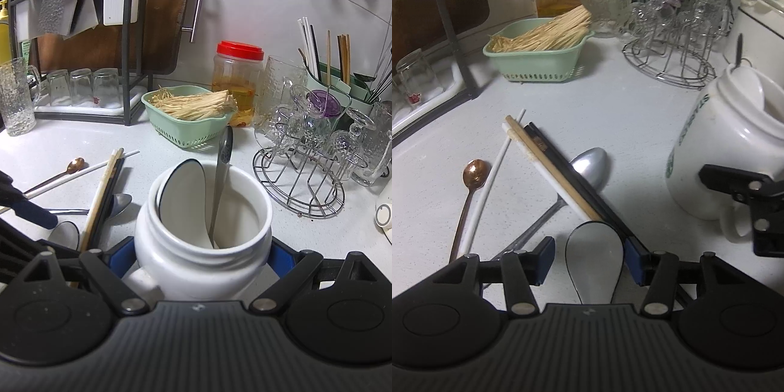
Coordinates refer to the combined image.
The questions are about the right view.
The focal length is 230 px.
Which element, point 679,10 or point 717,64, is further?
point 717,64

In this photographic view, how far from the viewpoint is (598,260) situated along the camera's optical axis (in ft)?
0.523

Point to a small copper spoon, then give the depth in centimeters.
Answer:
[475, 178], 20.3 centimeters

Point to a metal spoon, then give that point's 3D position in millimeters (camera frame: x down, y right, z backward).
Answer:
(590, 167), at (-25, 3, -199)

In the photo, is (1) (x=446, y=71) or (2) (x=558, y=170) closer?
(2) (x=558, y=170)

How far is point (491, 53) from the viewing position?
0.719 ft

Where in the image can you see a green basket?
(536, 65)

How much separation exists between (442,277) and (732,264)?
0.224 metres

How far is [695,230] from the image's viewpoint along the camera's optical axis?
0.193 m

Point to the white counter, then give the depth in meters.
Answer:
(615, 100), 0.269 meters

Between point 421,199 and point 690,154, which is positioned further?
point 421,199

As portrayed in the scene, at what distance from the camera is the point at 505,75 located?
0.266 m

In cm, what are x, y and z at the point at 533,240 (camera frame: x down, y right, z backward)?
(3.8, -4.7, -18.7)

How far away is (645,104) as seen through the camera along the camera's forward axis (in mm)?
268

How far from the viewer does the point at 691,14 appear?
26.2cm

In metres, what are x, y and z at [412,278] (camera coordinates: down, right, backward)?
(0.082, -0.174, -0.162)

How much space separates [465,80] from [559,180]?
0.202m

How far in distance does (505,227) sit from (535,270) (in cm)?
10.2

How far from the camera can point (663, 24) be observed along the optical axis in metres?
0.266

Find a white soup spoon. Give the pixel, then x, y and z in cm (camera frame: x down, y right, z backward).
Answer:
(595, 256), at (4.4, 0.5, -16.0)

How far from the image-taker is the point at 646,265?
0.106 meters

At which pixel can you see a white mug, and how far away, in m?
[730, 151], 0.122 m

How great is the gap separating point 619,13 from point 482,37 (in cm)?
26.7
